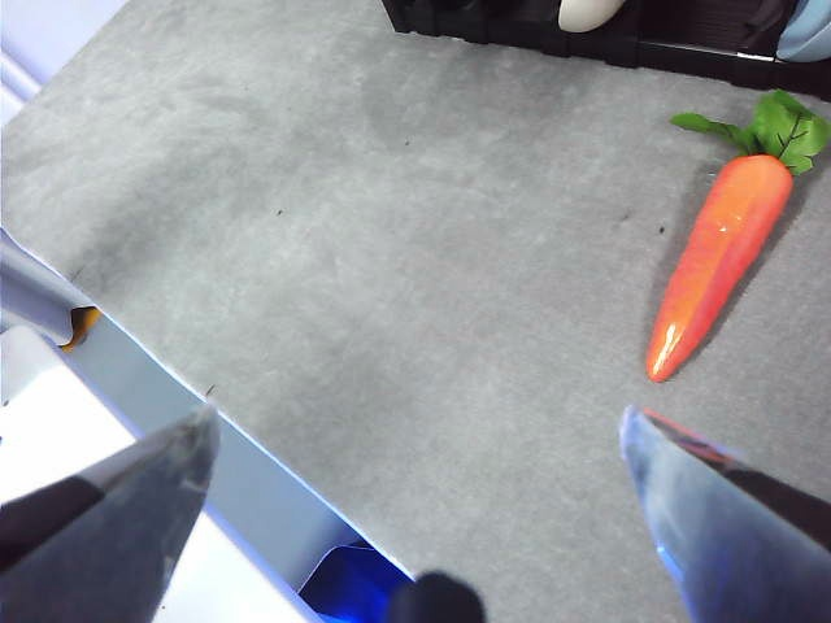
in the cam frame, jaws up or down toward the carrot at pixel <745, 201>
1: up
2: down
1: up

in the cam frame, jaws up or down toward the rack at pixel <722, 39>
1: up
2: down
1: up

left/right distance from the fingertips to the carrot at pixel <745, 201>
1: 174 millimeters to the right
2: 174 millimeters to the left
1: 174 millimeters to the right

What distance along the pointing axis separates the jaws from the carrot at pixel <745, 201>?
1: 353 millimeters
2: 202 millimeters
2: 202 millimeters

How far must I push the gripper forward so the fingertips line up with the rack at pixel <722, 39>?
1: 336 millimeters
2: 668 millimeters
1: 336 millimeters

